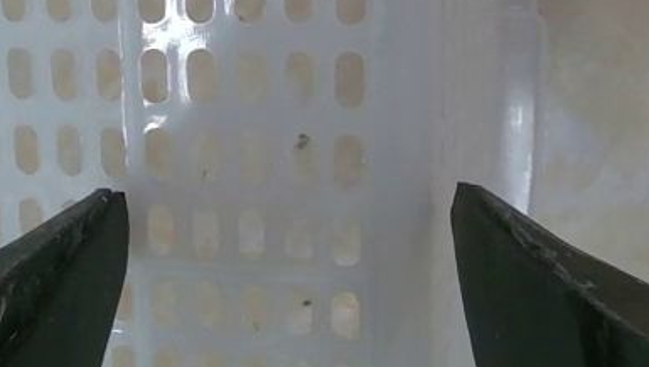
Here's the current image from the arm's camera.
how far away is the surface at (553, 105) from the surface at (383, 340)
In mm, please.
The distance of the surface at (383, 340) from the surface at (553, 105) is about 106 millimetres.
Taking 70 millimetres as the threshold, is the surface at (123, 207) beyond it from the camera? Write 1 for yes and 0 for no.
1
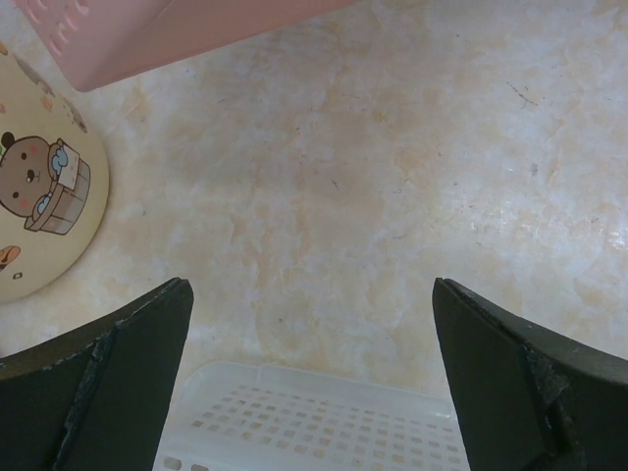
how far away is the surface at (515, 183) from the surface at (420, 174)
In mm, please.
The distance of the surface at (420, 174) from the surface at (515, 183) is about 73 millimetres.
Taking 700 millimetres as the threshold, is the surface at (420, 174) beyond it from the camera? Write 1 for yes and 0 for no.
0
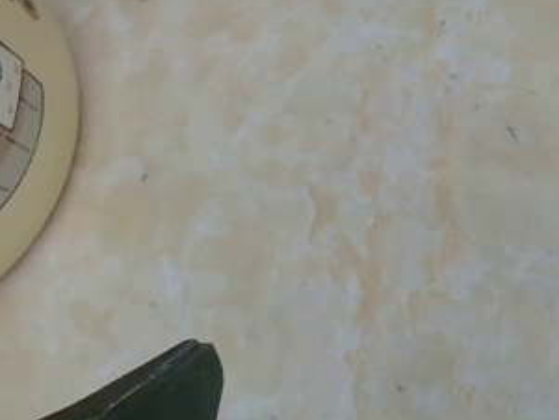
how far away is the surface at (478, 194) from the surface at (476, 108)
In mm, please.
The distance of the surface at (476, 108) from the surface at (478, 194) is about 41 millimetres.
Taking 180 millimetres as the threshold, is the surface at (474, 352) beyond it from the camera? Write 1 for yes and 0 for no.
1
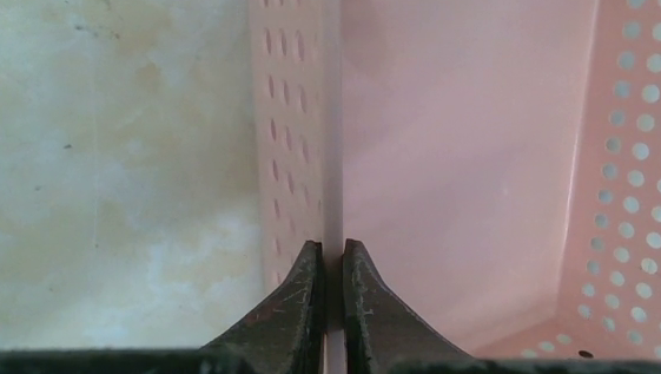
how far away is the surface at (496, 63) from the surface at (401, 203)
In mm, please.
The distance of the surface at (401, 203) from the surface at (496, 63) is about 81 millimetres.
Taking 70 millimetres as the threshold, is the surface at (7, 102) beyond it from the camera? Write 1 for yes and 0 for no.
1
